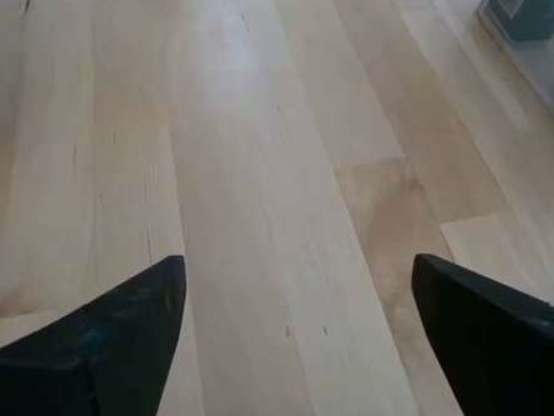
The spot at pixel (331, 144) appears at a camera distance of 10.2 inches.
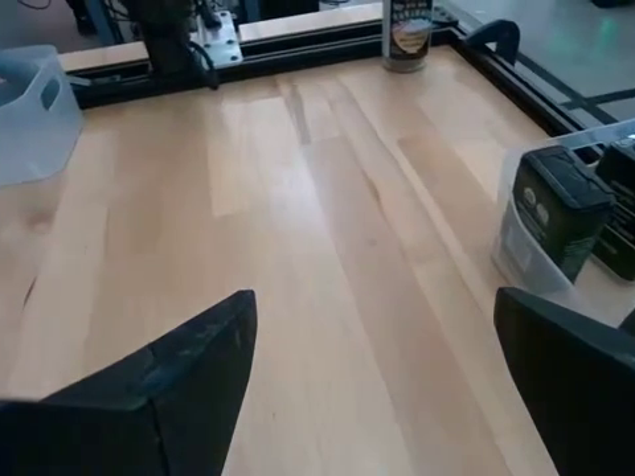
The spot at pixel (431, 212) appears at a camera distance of 14.2 inches.
